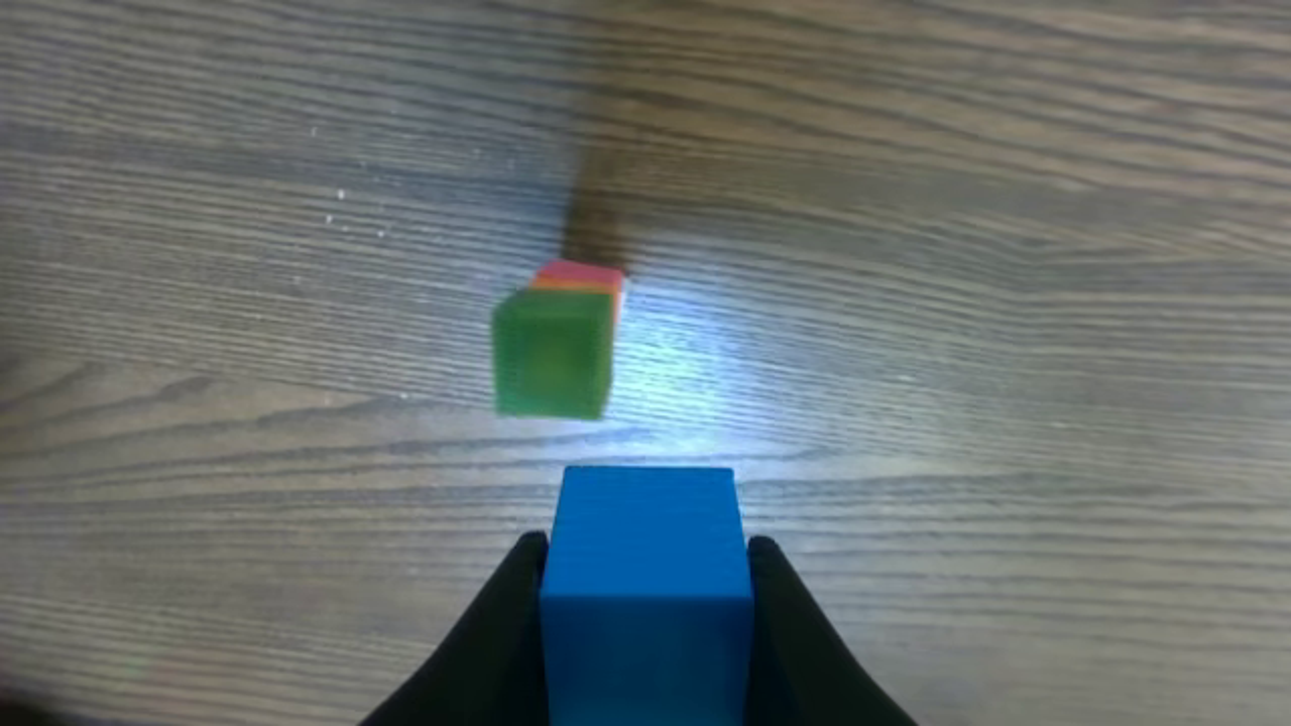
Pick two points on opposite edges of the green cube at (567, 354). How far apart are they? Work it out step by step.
True span ≈ 2.8 cm
Edges: (495, 351), (612, 356)
Span in pixels = √((612 - 495)² + (356 - 351)²) = 117 px
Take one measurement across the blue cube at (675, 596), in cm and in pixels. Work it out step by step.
True span ≈ 2.5 cm
Edges: (541, 596), (751, 596)
Span in pixels = 751 - 541 = 210 px
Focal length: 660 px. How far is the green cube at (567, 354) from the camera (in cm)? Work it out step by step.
Depth = focal length · true span / span in pixels = 660 · 2.8 / 117 = 15.8 cm
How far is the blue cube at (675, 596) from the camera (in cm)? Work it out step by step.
Depth = focal length · true span / span in pixels = 660 · 2.5 / 210 = 7.9 cm
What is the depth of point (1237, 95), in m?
0.222
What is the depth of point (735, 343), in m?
0.254
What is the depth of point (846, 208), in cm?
23.7
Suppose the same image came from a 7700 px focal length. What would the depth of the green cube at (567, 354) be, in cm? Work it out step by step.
Depth = focal length · true span / span in pixels = 7700 · 2.8 / 117 = 184.3 cm
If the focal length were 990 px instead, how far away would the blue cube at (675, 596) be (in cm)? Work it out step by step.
Depth = focal length · true span / span in pixels = 990 · 2.5 / 210 = 11.8 cm
